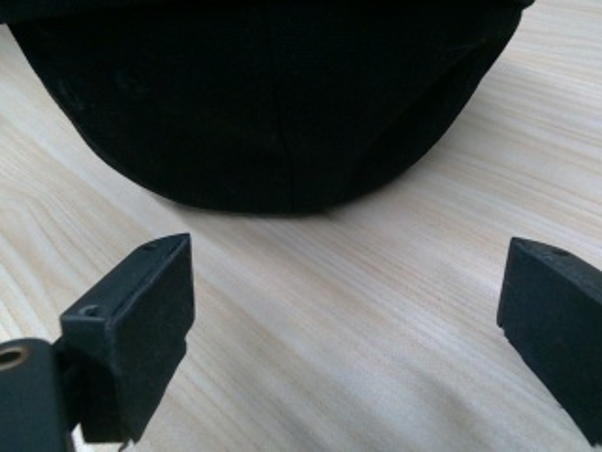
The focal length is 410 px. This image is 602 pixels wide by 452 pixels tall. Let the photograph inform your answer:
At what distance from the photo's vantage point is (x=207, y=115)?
0.393 feet

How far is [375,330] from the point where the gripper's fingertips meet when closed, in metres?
0.03

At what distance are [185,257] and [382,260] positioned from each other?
0.08 meters

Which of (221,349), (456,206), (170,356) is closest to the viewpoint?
(170,356)

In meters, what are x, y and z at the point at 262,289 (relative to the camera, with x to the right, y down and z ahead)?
(-0.013, 0.022, 0.141)

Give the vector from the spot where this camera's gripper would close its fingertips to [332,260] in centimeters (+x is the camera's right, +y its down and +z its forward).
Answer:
(0.1, 0.6, 3.4)

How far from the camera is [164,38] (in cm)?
10.1

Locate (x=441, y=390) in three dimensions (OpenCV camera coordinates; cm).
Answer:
(3.9, 4.6, 11.4)

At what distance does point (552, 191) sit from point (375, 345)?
3.86 inches

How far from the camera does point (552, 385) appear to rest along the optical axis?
79 millimetres

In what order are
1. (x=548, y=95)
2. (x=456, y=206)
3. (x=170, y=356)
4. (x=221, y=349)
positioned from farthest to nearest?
1. (x=548, y=95)
2. (x=456, y=206)
3. (x=221, y=349)
4. (x=170, y=356)

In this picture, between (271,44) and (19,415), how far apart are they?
91mm

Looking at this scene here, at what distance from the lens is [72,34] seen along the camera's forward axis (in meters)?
0.10

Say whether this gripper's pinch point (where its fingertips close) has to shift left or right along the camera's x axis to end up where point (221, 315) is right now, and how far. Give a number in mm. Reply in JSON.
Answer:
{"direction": "left", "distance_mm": 37}

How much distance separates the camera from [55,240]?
0.17m

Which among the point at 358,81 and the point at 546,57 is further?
the point at 546,57

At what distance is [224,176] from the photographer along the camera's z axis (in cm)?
14.4

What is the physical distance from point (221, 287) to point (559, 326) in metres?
0.10

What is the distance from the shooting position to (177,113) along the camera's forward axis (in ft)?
0.39

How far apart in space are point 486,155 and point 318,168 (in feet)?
0.27

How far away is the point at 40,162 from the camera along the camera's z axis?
0.20m

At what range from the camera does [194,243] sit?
158 mm

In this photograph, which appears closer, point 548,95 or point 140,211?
point 140,211

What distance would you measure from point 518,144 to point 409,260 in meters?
0.08

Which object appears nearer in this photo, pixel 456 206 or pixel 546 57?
pixel 456 206

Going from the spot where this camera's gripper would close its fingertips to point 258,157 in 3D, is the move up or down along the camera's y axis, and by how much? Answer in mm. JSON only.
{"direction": "up", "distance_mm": 29}

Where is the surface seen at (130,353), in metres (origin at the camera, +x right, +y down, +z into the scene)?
(-0.027, 0.020, 0.066)
